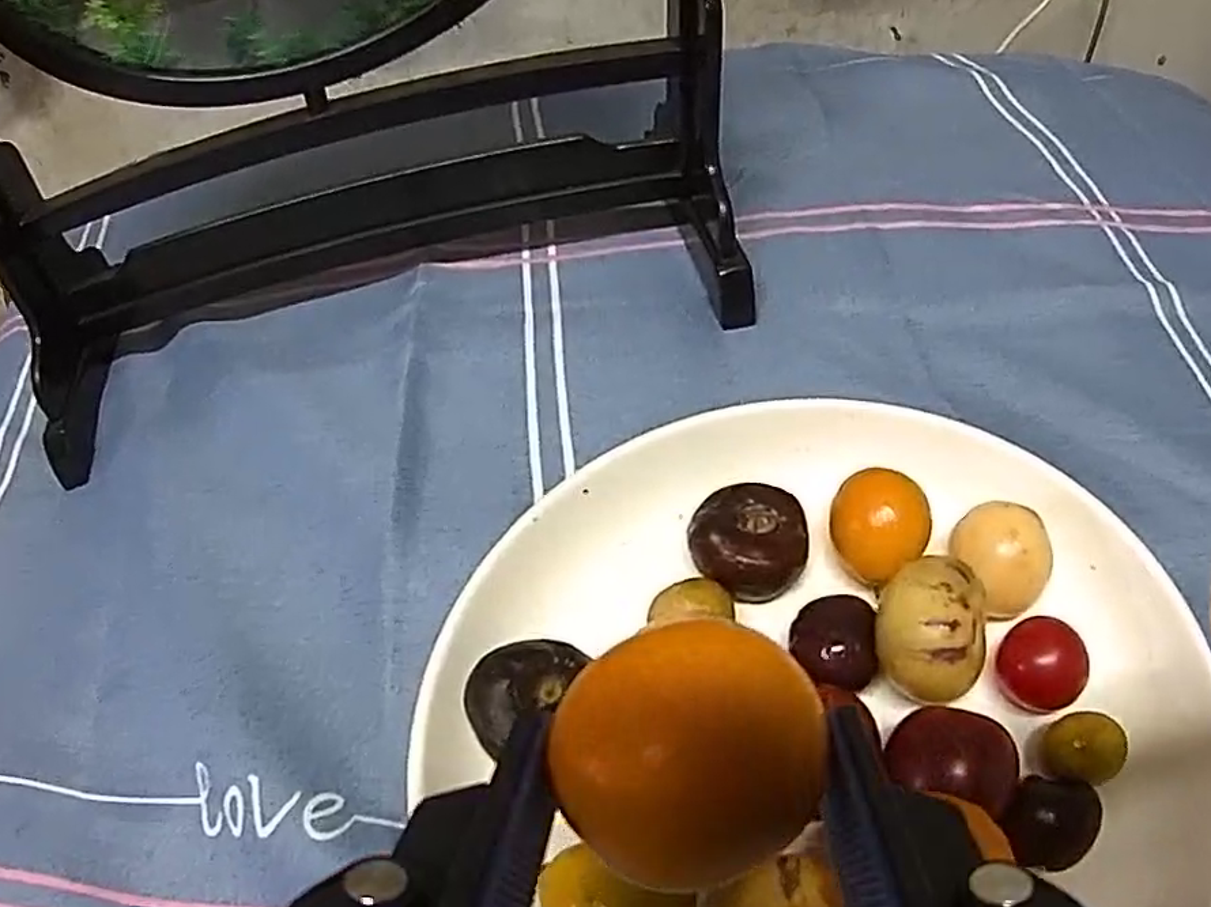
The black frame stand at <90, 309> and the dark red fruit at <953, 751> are 0.44 m apart.
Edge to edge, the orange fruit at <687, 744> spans 0.04 m.
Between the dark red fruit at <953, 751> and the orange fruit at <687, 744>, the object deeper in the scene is the dark red fruit.
